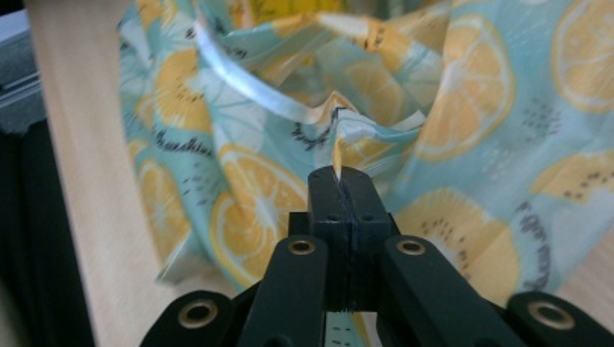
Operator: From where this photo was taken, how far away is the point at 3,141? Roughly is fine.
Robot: The depth is 27 cm.
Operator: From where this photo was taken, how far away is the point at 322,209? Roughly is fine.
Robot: The depth is 9 cm.
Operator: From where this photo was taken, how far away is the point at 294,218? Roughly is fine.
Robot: The depth is 9 cm.
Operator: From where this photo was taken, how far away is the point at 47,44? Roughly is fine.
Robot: The depth is 23 cm.
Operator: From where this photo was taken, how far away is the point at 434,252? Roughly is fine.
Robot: The depth is 7 cm.
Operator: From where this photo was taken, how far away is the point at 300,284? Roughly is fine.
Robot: The depth is 6 cm.
